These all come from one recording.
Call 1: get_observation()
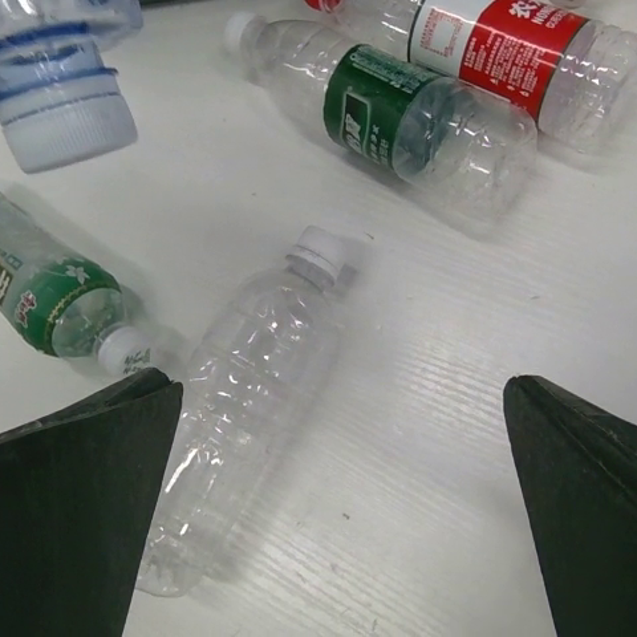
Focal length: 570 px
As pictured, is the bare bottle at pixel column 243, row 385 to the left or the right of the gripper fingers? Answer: Left
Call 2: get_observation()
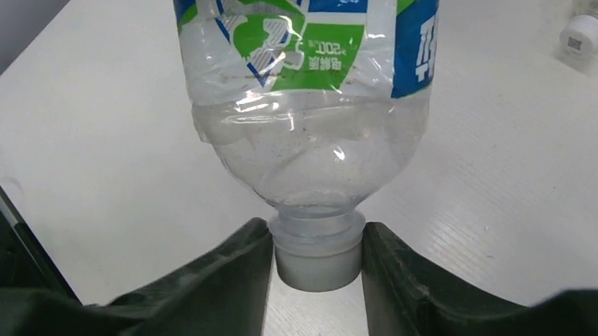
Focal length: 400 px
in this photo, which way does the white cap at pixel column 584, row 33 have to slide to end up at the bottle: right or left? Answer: Left
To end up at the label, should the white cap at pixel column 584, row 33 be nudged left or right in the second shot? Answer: Left
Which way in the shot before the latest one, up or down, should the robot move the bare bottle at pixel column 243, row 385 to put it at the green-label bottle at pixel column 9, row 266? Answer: Up
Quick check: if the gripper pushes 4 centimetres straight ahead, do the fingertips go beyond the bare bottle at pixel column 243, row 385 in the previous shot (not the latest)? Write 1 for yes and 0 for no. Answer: 0
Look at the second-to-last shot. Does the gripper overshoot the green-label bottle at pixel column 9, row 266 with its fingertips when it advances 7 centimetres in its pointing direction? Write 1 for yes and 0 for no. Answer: 0
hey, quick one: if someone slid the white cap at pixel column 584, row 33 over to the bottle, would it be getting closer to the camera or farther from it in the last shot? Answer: Closer
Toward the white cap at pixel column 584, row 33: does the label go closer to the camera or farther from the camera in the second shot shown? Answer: Farther
